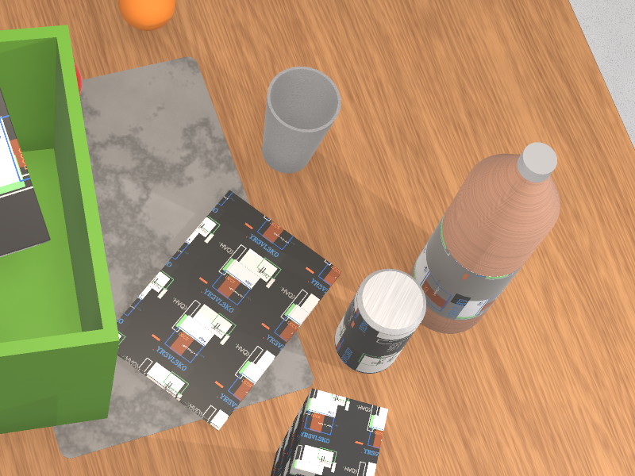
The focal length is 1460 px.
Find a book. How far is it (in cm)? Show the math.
Location: (223, 309)
Endpoints: (160, 386), (283, 228)
Span in the image = sqrt((283 - 160)^2 + (386 - 228)^2) = 200 px
Real span: about 20.9 cm
Distance from the camera = focal length * real span / span in the image = 1460 * 20.9 / 200 = 152.6 cm
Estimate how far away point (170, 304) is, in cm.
143.2
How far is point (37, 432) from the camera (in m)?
1.368
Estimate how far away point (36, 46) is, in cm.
129.6
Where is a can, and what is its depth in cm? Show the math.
Location: (379, 320)
Endpoints: (350, 302), (407, 339)
Span in the image = sqrt((407 - 350)^2 + (339 - 302)^2) = 68 px
Real span: about 6.4 cm
Distance from the camera = focal length * real span / span in the image = 1460 * 6.4 / 68 = 137.4 cm
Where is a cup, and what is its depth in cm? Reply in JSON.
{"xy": [298, 109], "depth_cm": 150.4}
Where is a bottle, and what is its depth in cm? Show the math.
Location: (486, 236)
Endpoints: (448, 206), (523, 264)
Span in the image = sqrt((523 - 448)^2 + (264 - 206)^2) = 95 px
Real span: about 8.6 cm
Distance from the camera = focal length * real span / span in the image = 1460 * 8.6 / 95 = 132.2 cm
